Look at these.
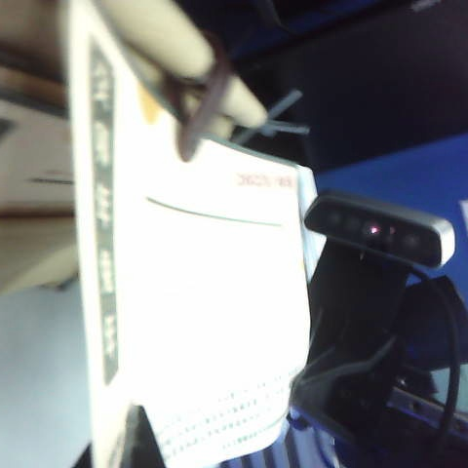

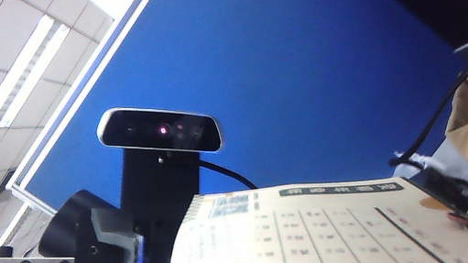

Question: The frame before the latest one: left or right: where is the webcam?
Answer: right

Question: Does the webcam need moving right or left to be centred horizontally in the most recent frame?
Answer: right

